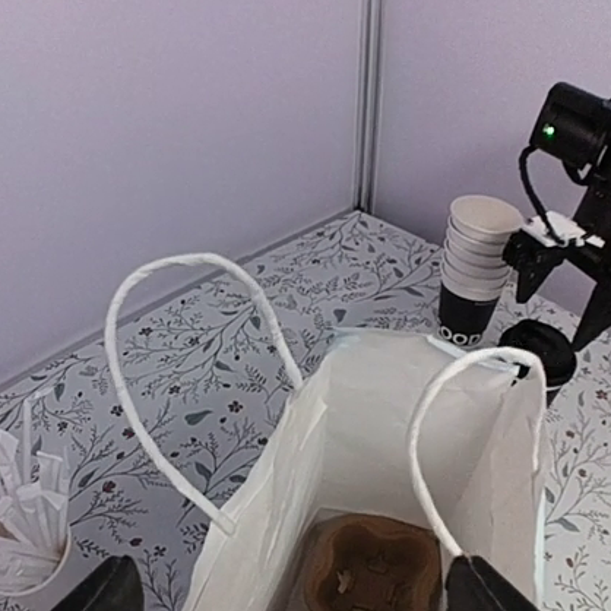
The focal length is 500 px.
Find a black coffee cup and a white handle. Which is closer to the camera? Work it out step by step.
Black coffee cup: at (464, 317), depth: about 60.1 cm
White handle: at (483, 354), depth: about 25.8 cm
Comparison: 25.8 < 60.1
Closer to the camera: white handle
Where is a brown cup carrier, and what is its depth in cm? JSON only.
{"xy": [373, 579], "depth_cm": 39.7}
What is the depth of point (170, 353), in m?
0.64
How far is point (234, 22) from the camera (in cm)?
60.6
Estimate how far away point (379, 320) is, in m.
0.69
